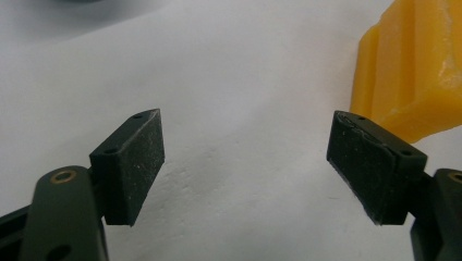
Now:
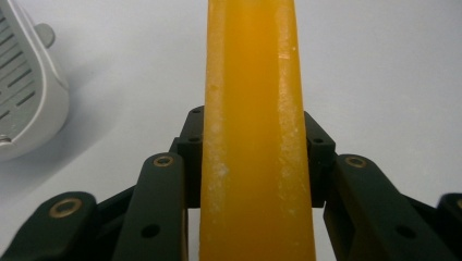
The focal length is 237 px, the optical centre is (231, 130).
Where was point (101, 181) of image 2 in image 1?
[140, 46]
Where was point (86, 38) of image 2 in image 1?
out of view
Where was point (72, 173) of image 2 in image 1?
[110, 33]
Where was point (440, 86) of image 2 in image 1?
out of view
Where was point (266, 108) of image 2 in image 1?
out of view
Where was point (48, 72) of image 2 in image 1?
out of view
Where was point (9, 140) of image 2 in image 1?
out of view
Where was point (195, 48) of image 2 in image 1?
out of view
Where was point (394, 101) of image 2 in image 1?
hidden
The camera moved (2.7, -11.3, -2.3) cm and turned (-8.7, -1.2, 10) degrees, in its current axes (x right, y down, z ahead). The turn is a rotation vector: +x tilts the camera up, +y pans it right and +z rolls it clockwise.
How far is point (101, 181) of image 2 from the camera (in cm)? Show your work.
Same point in image 1: (140, 46)
Lens distortion: small
Corrected for the turn = (140, 46) rotated by (8.7, 1.2, -10) degrees = (123, 22)
Parallax in y = 22 - 181 = -159 px
Pixels from centre = 22 - 130 = -108 px
Depth = (focal length × move down - pixels from centre × move ahead) / parallax = (237 × (-11.3) - (-108) × (-2.3)) / (-159) = (-2678.1 - 248.4) / (-159) = -2926.5 / (-159) = 18.4 cm
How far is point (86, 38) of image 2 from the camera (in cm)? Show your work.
Same point in image 1: out of view, so can't triangulate
Estimated depth ≈ 21.6 cm
